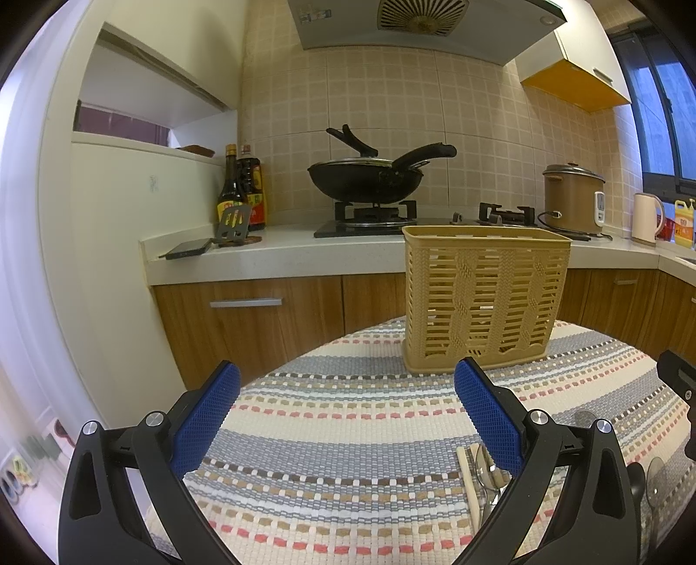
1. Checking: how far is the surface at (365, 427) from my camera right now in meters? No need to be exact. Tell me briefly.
Looks like 0.21 m.
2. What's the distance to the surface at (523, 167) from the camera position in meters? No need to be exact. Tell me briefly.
Roughly 0.89 m.
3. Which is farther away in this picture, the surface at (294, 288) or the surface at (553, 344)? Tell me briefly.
The surface at (294, 288) is further.
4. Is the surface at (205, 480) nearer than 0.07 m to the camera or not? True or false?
false
